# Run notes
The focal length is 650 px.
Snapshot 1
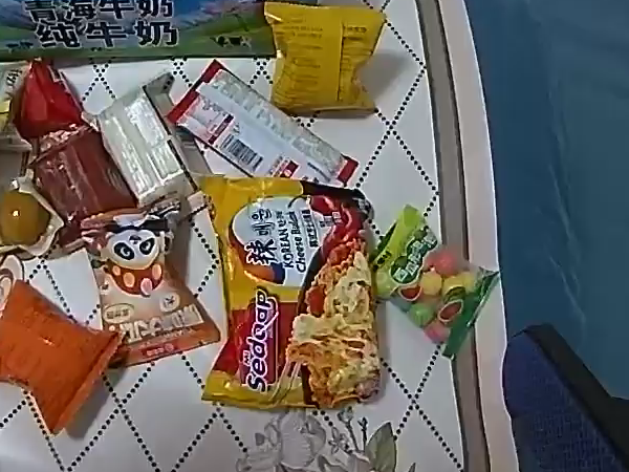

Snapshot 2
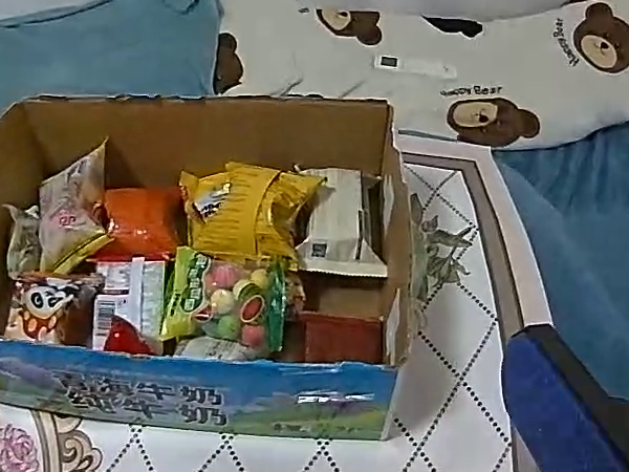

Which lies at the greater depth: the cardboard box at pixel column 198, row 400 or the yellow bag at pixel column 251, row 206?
the yellow bag
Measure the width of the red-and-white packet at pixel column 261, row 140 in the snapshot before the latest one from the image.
roughly 57mm
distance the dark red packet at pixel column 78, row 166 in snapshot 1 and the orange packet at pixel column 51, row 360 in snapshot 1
roughly 152mm
